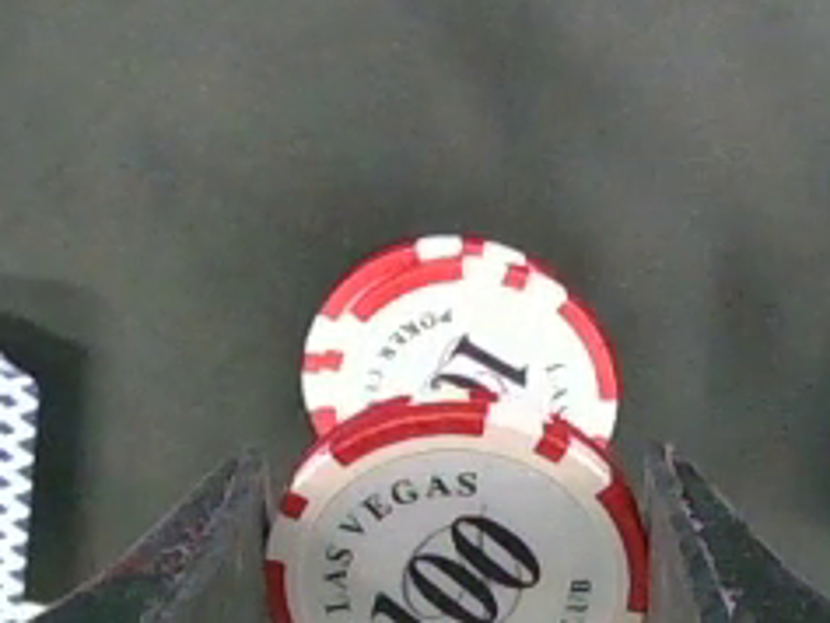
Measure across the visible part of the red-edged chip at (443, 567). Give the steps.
True size ≈ 3.1 cm
Endpoints: (267, 567), (646, 567)
Apparent size = 646 - 267 = 379 px
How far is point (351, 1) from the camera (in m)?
0.171
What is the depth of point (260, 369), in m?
0.189
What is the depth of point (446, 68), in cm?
17.4
